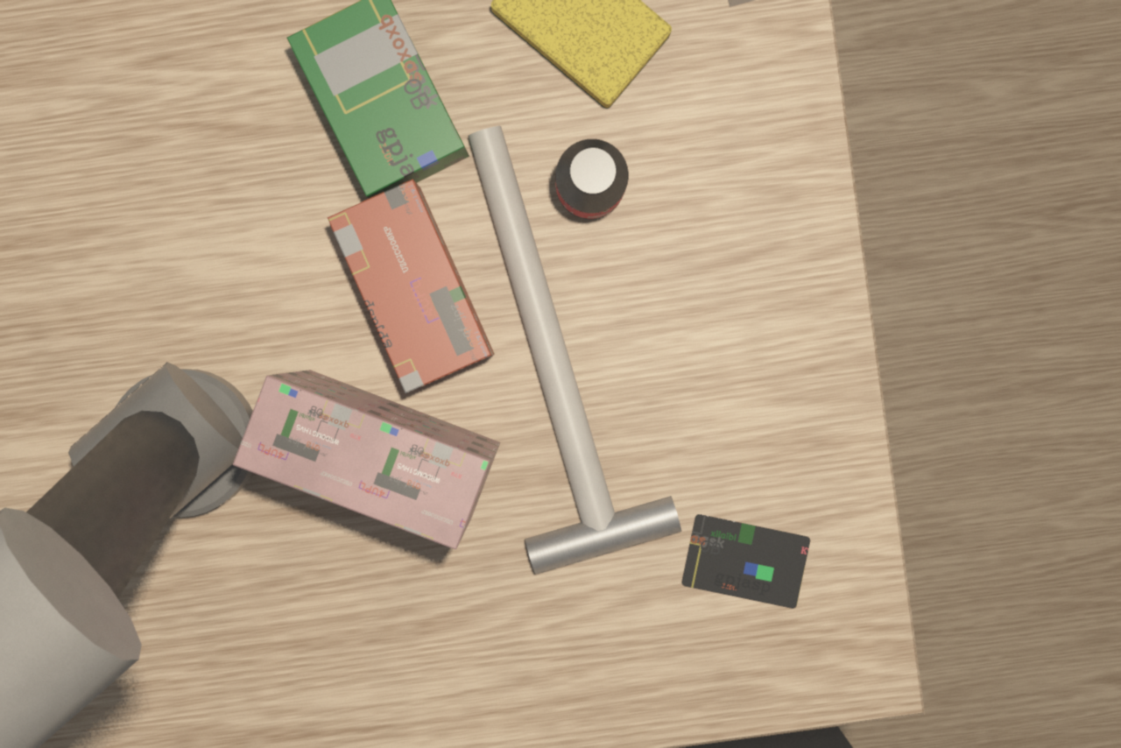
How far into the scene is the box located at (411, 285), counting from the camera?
1.31 metres
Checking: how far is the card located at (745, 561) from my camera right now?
1.38 metres
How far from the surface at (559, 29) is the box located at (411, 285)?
0.21 metres
